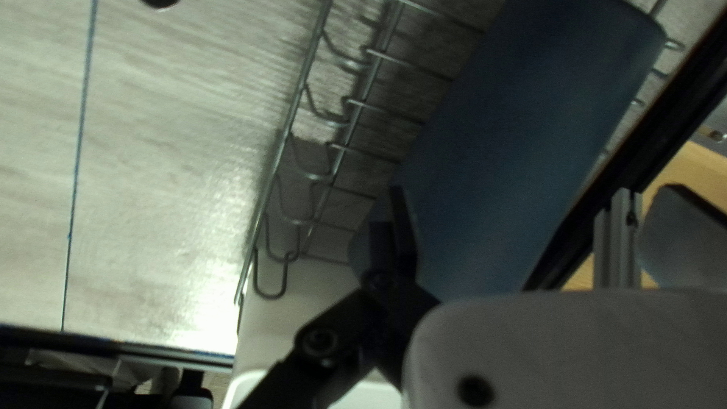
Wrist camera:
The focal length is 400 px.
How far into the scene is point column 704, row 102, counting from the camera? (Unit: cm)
about 24.3 cm
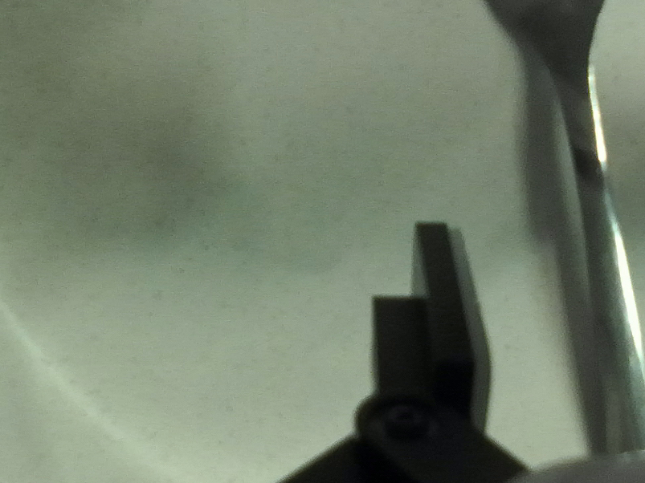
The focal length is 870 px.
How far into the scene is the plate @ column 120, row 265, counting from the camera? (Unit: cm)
about 17.5 cm
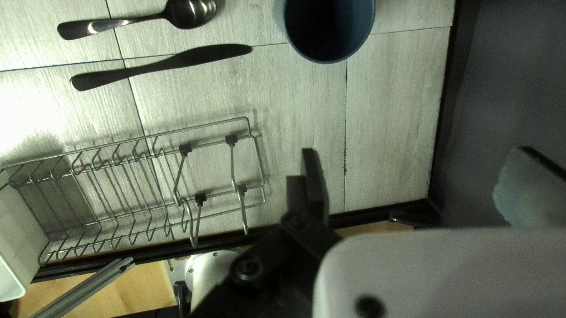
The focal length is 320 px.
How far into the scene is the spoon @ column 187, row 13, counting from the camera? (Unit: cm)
about 39.4 cm
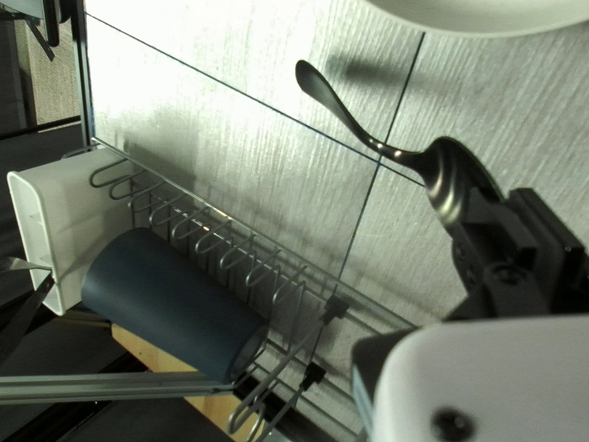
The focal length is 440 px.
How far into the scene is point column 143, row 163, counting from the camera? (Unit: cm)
about 44.4 cm
